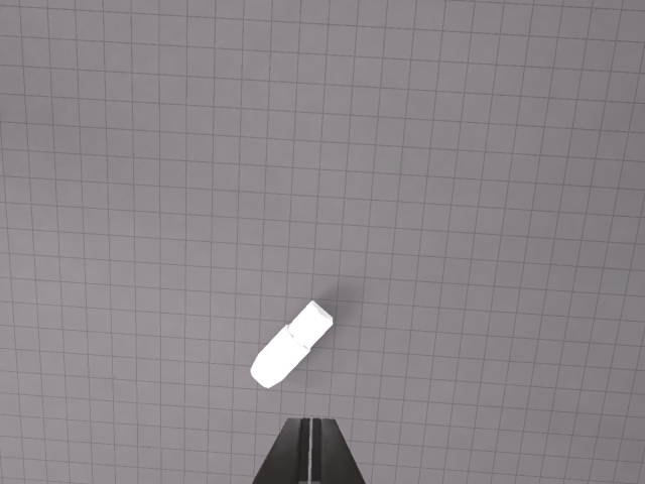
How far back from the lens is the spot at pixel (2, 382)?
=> approx. 6.4 inches
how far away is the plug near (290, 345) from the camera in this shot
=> approx. 5.7 inches
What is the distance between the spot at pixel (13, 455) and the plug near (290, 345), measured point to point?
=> approx. 5.9 inches
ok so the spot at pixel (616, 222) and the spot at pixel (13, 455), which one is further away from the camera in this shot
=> the spot at pixel (13, 455)
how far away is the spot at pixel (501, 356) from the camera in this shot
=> approx. 6.1 inches
